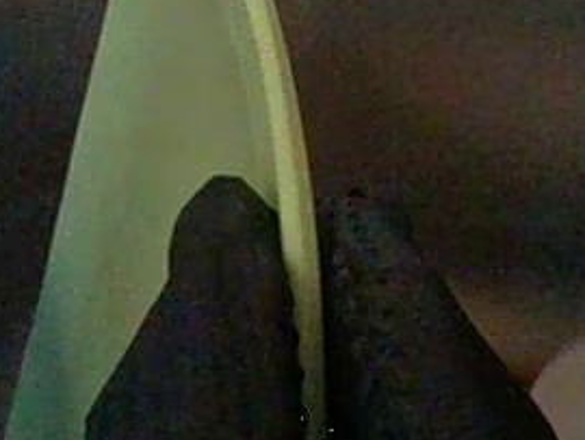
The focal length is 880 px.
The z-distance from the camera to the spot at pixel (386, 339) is 7 cm.
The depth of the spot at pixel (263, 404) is 6 cm.
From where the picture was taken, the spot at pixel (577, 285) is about 42 cm away.
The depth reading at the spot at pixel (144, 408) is 6 cm.
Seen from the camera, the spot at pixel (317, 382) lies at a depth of 7 cm.
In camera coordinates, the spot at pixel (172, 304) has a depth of 7 cm.
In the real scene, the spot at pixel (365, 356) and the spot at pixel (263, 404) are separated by 1 cm, point to point.
